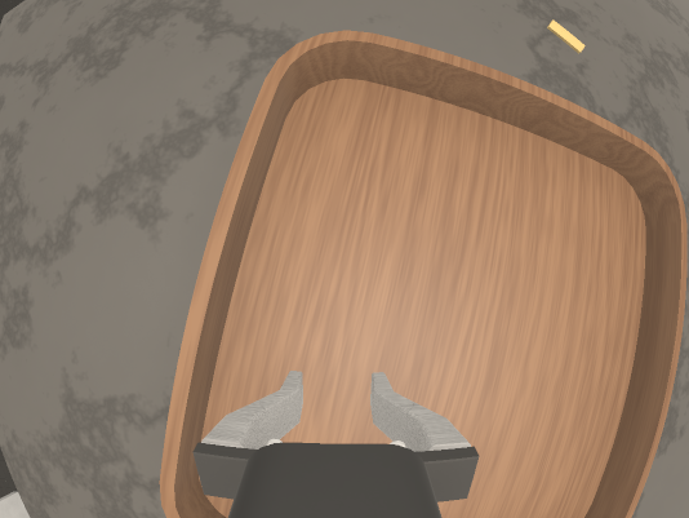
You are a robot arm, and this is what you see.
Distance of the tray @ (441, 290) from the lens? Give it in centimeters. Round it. 17 cm
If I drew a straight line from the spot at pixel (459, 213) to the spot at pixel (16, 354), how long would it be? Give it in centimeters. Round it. 28 cm
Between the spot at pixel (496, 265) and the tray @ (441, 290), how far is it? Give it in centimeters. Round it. 3 cm
